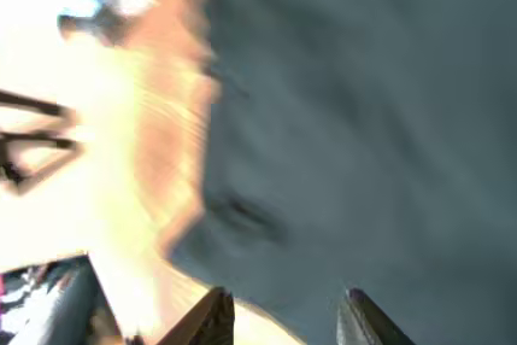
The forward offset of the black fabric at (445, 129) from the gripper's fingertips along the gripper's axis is 0.09 metres.
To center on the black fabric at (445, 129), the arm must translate right.
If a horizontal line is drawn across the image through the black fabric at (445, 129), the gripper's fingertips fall below it.
